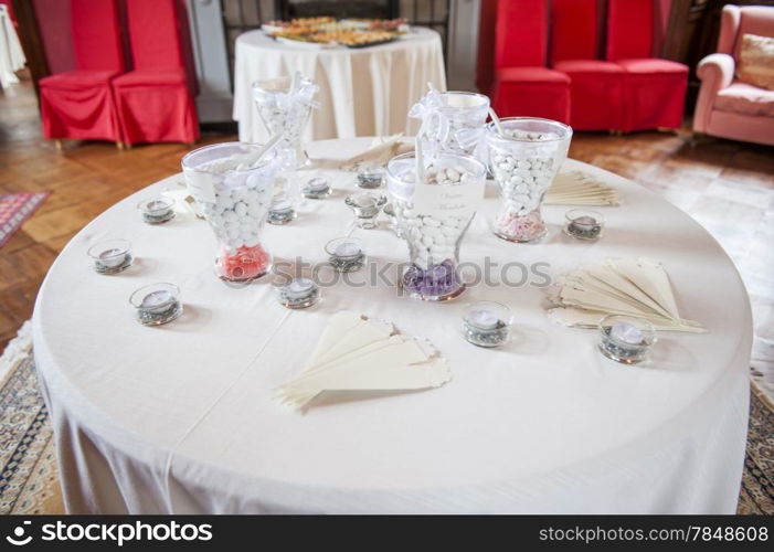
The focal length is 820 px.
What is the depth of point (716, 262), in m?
1.19
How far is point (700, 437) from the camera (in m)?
0.90
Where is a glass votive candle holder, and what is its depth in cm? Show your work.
Position in the image: (626, 338)
Opposite edges: (600, 332), (653, 345)
Size in pixels = sqrt((653 - 600)^2 + (345 - 332)^2) = 55 px
True size ≈ 6.5 cm
Distance from the camera = focal length * true size / size in pixels = 820 * 6.5 / 55 = 96.9 cm
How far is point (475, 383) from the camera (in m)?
0.94
